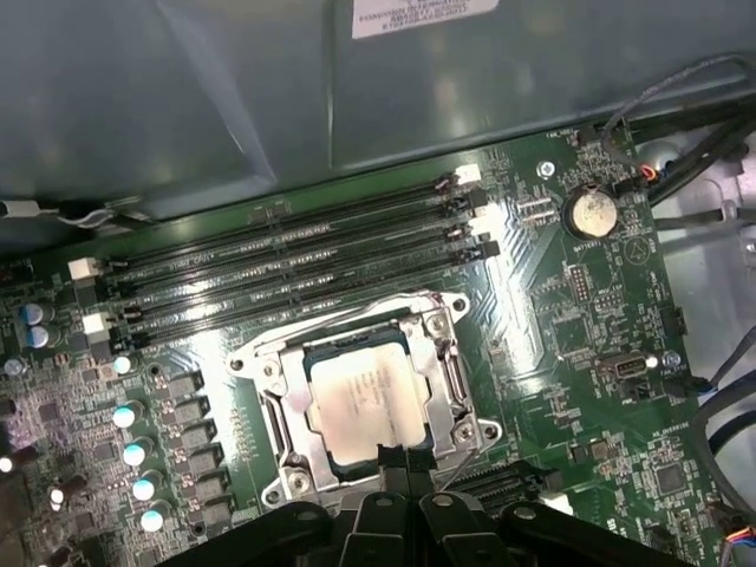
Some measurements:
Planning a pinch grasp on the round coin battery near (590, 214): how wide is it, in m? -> roughly 0.024 m
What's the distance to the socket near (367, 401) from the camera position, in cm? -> Approximately 18.9 cm.
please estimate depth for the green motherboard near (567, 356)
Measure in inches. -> It's about 8.1 in away.
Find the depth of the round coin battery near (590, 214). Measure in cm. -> About 20.1 cm from the camera.
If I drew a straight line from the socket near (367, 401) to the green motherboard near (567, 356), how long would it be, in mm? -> Close to 91 mm.
